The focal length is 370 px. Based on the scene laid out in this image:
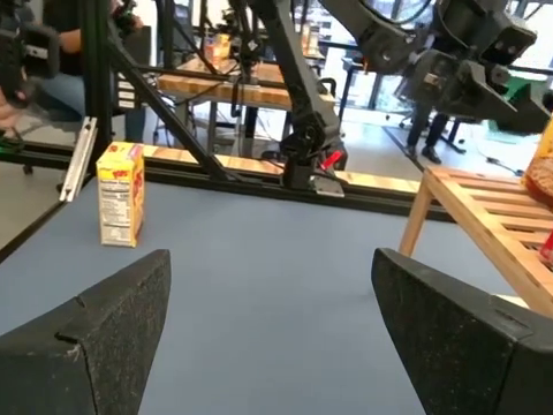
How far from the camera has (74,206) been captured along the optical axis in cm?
55.5

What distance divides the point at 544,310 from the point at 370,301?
0.242 meters

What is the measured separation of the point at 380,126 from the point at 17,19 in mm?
4349

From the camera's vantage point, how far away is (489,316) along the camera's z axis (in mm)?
70

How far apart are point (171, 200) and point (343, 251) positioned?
0.296 m

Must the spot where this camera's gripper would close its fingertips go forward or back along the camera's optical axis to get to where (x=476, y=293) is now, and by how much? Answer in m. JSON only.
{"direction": "back", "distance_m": 0.030}

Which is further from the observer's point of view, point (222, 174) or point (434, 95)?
point (222, 174)

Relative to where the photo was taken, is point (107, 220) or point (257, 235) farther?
point (257, 235)

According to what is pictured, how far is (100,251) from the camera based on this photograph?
1.544 feet

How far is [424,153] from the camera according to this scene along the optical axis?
378.3 centimetres

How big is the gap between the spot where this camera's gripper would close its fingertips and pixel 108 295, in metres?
0.052

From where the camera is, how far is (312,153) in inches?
25.27

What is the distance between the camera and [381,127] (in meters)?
4.334

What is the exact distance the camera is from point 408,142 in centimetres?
397.5

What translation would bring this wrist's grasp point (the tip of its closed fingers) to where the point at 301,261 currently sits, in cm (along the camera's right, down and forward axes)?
(3.2, 5.7, 41.6)

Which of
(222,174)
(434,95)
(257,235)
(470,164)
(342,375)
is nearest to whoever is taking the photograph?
(342,375)

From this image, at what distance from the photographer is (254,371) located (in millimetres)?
354

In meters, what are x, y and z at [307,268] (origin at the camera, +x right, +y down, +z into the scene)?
(0.040, 0.082, 0.515)

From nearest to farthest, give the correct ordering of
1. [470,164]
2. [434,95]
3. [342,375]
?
[342,375], [434,95], [470,164]

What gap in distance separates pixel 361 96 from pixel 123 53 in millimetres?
4087

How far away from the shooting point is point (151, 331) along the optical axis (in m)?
0.085

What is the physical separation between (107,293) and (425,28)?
0.539 meters

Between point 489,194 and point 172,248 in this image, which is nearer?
point 489,194

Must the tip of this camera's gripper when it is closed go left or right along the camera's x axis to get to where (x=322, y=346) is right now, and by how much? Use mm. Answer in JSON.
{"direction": "right", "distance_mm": 45}

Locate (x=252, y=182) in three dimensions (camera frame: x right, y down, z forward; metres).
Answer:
(-0.045, -0.046, 0.684)

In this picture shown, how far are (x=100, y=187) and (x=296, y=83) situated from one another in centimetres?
35.6

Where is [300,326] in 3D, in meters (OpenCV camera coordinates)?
(0.025, 0.132, 0.415)
